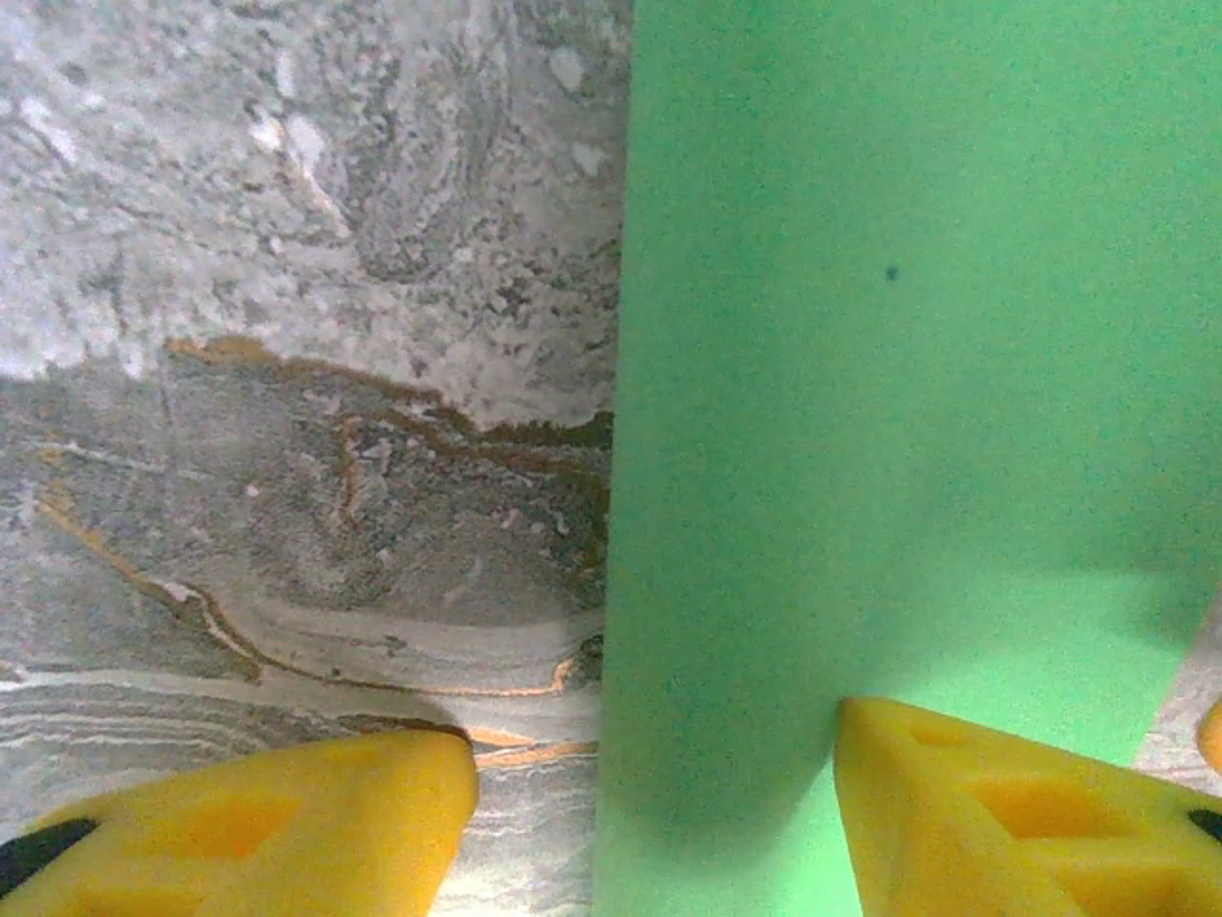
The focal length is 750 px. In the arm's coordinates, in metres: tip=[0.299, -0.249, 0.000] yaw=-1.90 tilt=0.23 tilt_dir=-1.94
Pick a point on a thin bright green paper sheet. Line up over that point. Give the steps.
Thin bright green paper sheet: at (919, 419)
Spot straight below the gripper: (631, 741)
Offset right in the image ≈ 0.030 m
Offset up in the image ≈ 0.041 m
Image right, in the arm's axes = (cos(yaw), sin(yaw)) = (cos(-1.90), sin(-1.90)) = (-0.323, -0.946)
Image up, in the arm's axes = (-sin(yaw), cos(yaw)) = (0.946, -0.323)
Move = offset right × image right + offset up × image up = 0.030 × (-0.323, -0.946) + 0.041 × (0.946, -0.323) = (0.029, -0.042) m
Goal = tip + move = (0.299, -0.249) + (0.029, -0.042) = (0.328, -0.291) m
Distance to move = √(0.029² + (-0.042)²) = 0.051 m
Already lined up (within 0.02 m)? 0.051 ≥ 0.02, so no
